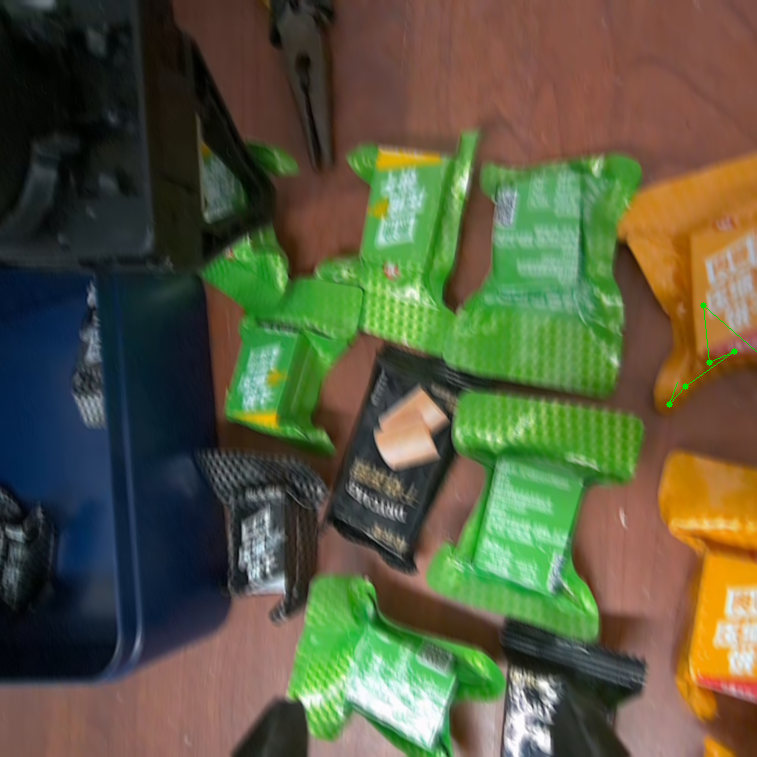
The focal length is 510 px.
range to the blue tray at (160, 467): 0.22 meters
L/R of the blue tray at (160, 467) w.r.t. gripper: left
